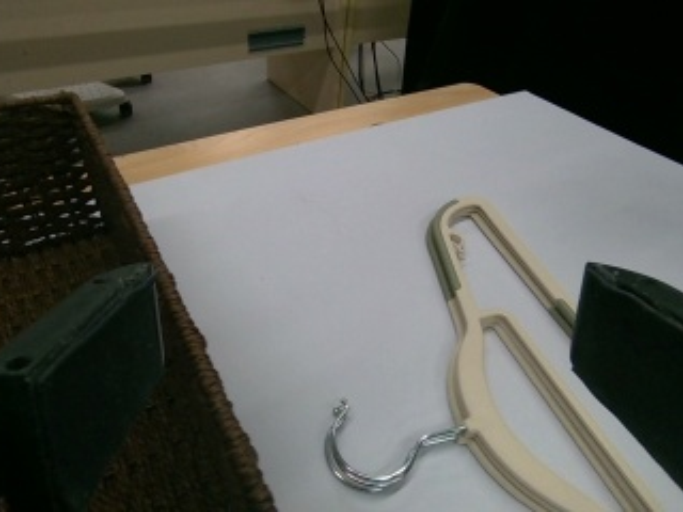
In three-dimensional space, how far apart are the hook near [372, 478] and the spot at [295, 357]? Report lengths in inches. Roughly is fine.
Around 4 inches.

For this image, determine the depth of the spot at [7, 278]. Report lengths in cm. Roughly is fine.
Around 33 centimetres.

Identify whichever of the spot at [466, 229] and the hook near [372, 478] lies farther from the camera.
The spot at [466, 229].

